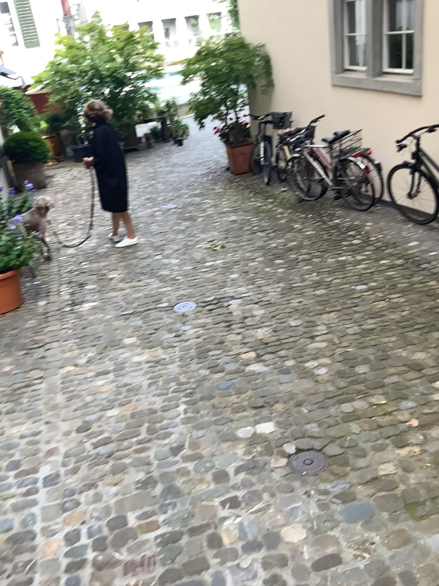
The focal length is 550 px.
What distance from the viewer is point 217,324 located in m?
4.12

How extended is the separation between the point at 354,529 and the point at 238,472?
2.01ft

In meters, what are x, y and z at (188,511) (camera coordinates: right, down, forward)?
(-0.13, 0.95, 2.40)

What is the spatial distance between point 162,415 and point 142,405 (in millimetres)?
186

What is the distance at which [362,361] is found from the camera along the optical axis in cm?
339

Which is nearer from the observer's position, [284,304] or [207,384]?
[207,384]

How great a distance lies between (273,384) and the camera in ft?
10.8

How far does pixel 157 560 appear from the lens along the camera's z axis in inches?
86.0

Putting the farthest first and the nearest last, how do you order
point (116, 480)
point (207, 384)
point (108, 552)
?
point (207, 384)
point (116, 480)
point (108, 552)

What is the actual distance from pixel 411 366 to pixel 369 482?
104 centimetres

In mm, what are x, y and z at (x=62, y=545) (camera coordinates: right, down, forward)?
(-664, 1062, 2329)

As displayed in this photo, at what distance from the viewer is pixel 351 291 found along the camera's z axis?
4383mm

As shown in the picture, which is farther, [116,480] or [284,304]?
[284,304]

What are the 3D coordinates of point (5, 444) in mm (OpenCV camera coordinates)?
(-1178, 829, 3033)

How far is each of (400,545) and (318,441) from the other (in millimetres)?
708

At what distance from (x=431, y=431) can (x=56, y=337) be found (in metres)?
2.78

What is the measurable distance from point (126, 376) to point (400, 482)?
185cm

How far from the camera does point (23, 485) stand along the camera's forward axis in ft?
8.87

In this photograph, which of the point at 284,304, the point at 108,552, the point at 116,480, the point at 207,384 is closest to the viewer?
the point at 108,552

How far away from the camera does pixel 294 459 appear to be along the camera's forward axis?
2.63 m

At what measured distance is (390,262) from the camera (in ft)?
16.0

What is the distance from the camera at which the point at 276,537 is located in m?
2.21
